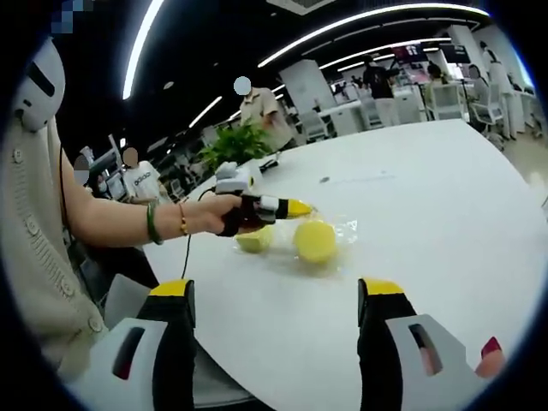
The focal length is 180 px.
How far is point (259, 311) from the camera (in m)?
0.282
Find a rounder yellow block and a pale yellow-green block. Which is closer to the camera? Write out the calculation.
Rounder yellow block: at (314, 235), depth ≈ 32.1 cm
Pale yellow-green block: at (255, 241), depth ≈ 42.8 cm
Depths: 32.1 < 42.8
Closer to the camera: rounder yellow block
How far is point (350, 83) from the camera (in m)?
4.330
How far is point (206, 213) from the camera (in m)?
0.296
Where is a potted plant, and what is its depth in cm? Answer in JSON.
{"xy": [238, 145], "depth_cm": 83.1}
